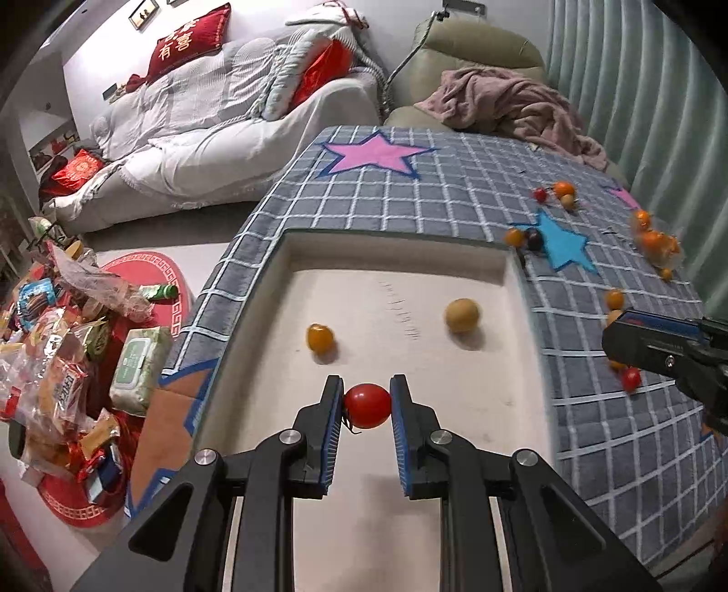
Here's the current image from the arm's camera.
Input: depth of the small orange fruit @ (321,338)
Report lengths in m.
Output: 0.191 m.
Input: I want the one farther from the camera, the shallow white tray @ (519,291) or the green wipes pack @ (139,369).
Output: The green wipes pack.
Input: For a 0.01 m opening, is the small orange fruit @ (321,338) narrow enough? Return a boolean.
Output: False
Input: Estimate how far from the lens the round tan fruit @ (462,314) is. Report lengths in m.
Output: 0.191 m.
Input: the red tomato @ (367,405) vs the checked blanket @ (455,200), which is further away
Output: The checked blanket.
